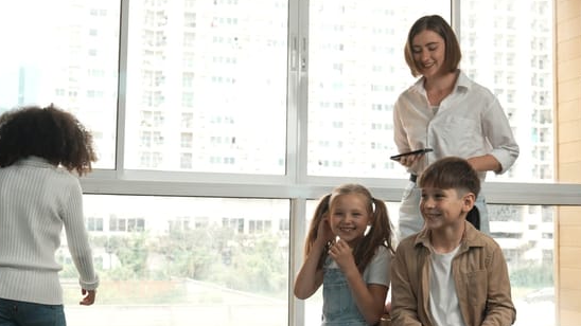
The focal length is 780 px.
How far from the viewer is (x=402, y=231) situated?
102 inches

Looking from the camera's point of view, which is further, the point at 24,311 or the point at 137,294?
the point at 137,294

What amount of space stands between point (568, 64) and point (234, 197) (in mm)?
1755

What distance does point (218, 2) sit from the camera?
10.8 ft

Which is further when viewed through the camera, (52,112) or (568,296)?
(568,296)

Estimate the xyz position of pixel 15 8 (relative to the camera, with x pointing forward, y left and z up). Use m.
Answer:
(3.08, 1.08, 0.61)

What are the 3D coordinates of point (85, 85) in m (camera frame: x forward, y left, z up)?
(3.14, 0.82, 0.31)

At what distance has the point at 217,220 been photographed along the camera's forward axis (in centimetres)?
323

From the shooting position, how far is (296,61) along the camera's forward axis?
333 centimetres

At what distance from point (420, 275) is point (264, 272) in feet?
3.69

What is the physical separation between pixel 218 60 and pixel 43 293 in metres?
1.42

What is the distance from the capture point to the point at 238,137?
10.8ft

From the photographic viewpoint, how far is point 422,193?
2290mm

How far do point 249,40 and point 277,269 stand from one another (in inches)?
38.3

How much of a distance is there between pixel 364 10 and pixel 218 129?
0.84 m

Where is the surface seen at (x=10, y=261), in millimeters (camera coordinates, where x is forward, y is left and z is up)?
(2140, 765, -271)

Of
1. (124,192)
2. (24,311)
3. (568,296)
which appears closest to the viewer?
(24,311)

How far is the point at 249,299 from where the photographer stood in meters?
3.24

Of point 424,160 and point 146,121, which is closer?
point 424,160

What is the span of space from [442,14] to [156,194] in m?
1.53

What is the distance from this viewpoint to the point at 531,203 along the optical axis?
358 cm

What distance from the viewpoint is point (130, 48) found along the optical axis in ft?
10.5

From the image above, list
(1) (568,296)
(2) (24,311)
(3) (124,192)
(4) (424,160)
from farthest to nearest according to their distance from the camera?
1. (1) (568,296)
2. (3) (124,192)
3. (4) (424,160)
4. (2) (24,311)
